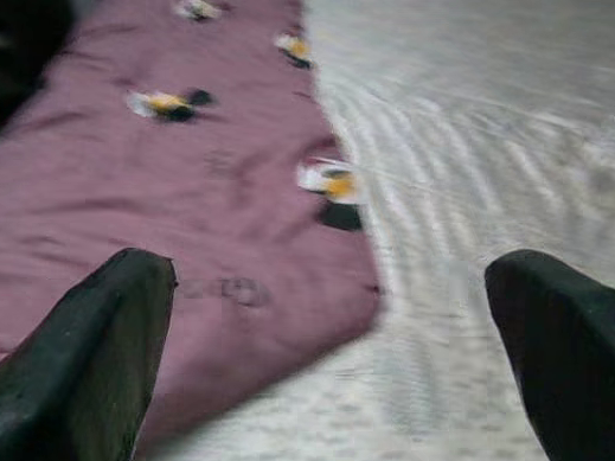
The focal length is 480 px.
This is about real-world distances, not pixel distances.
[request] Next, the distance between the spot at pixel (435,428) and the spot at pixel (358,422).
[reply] 5.8cm
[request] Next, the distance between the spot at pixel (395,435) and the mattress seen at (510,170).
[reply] 42.4cm
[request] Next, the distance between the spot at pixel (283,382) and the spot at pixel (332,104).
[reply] 53.5cm
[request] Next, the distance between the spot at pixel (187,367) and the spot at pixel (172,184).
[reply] 29.9cm
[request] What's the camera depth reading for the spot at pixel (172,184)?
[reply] 58.1cm
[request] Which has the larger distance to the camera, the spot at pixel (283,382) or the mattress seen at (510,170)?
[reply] the mattress seen at (510,170)
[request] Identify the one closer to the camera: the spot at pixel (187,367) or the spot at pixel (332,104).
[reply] the spot at pixel (187,367)
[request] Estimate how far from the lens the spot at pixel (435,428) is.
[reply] 37.0cm
